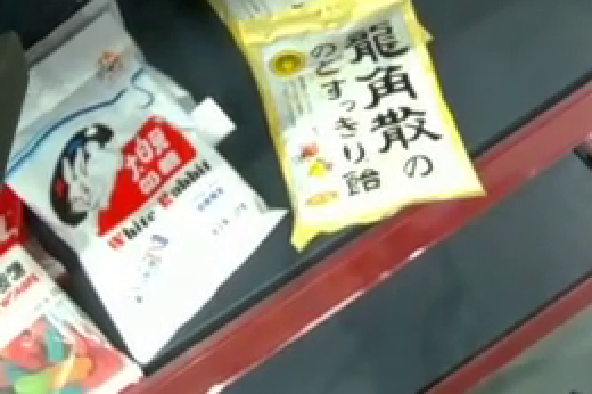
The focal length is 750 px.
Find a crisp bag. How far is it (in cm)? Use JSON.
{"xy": [363, 128], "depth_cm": 52.7}
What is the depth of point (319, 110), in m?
0.540
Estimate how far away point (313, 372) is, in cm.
84.3
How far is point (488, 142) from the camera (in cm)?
53.2
